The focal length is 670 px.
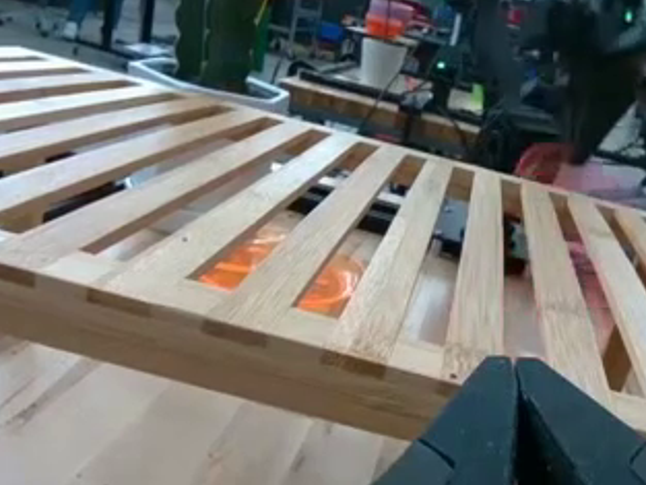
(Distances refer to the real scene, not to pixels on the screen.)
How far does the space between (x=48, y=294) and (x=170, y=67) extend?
21.29 inches

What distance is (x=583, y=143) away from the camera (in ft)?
1.870

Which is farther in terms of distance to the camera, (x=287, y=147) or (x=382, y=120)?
(x=382, y=120)

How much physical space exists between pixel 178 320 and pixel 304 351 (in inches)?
1.12

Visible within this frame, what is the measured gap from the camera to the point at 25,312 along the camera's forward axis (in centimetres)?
16.6

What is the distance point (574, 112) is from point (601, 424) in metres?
0.548

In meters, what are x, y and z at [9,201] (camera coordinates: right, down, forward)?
(-0.080, -0.010, 0.193)

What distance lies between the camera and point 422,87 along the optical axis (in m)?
2.058

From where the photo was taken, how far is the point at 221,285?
186 mm

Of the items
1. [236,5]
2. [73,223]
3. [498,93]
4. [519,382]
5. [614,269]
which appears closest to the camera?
[519,382]

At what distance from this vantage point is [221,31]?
0.630m

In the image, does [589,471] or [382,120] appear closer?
[589,471]

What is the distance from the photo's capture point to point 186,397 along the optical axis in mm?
407

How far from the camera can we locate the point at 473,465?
65 millimetres

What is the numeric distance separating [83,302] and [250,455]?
0.230 m

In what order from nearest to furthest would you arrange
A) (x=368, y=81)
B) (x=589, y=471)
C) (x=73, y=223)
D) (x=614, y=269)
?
(x=589, y=471) < (x=73, y=223) < (x=614, y=269) < (x=368, y=81)

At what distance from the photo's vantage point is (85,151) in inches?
10.28

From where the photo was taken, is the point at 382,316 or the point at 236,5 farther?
the point at 236,5

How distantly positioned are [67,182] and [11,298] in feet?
0.176

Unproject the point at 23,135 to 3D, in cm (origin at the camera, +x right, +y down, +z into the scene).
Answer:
(-9.6, -3.5, 24.4)

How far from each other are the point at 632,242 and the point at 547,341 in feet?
0.454

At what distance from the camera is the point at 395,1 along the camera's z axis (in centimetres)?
220.2

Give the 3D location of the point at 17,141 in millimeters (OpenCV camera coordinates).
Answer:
(-94, -31, 234)
